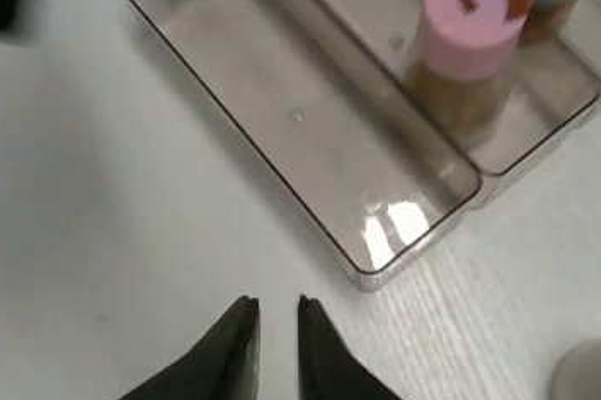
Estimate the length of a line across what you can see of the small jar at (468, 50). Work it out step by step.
Real size ≈ 4.4 cm
Opposite edges: (417, 39), (510, 59)
Apparent size = √((510 - 417)² + (59 - 39)²) = 95 px
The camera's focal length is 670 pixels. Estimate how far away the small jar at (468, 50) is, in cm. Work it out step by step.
Depth = focal length × real size / apparent size = 670 × 4.4 / 95 = 31.0 cm
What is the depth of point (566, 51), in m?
0.365
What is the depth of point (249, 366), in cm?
12.7
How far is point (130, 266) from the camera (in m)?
0.396
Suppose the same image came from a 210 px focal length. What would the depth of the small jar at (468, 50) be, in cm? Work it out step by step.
Depth = focal length × real size / apparent size = 210 × 4.4 / 95 = 9.7 cm
